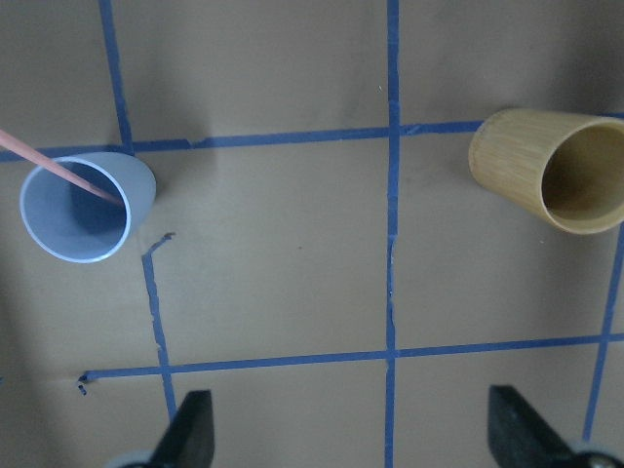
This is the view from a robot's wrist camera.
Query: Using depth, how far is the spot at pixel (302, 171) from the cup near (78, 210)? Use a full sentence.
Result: The cup near (78, 210) lies at a distance from the spot at pixel (302, 171) of about 19.8 centimeters.
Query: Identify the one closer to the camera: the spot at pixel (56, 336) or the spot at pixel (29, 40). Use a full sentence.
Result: Comparing the spot at pixel (56, 336) with the spot at pixel (29, 40), the nearer to the camera is the spot at pixel (29, 40).
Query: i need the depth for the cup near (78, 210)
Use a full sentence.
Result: The cup near (78, 210) lies at roughly 38.4 centimeters from the camera.
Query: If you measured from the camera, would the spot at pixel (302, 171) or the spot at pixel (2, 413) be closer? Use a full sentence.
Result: Of the spot at pixel (302, 171) and the spot at pixel (2, 413), the lower depth value goes to the spot at pixel (302, 171).
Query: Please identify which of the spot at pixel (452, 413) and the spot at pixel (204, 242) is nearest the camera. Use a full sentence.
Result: Between the spot at pixel (452, 413) and the spot at pixel (204, 242), the lens is nearest to the spot at pixel (204, 242).
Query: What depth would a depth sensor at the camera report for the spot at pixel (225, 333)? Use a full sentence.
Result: The distance between the lens and the spot at pixel (225, 333) is 48.1 centimeters.
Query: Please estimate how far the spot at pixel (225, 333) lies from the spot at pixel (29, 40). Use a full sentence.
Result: Measured point to point, the spot at pixel (225, 333) and the spot at pixel (29, 40) are 32.5 centimeters apart.
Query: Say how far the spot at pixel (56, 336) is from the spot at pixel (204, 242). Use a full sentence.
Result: Taking depth into account, the spot at pixel (56, 336) and the spot at pixel (204, 242) are 19.2 centimeters apart.
